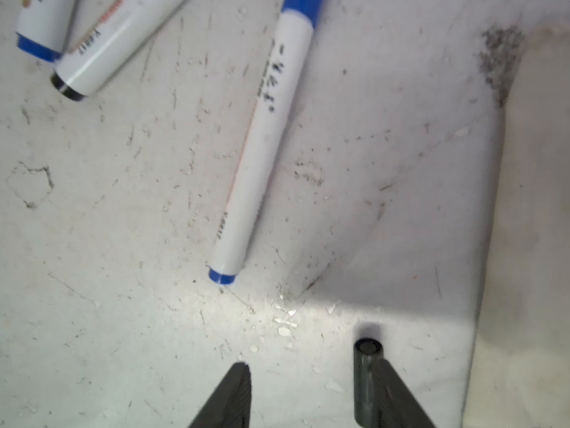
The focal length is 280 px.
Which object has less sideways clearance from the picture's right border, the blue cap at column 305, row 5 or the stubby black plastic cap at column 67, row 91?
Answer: the blue cap
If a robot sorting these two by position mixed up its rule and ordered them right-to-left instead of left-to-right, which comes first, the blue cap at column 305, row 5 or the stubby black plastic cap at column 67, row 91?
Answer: the blue cap
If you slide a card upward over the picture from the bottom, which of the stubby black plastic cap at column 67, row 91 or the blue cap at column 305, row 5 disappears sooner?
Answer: the stubby black plastic cap
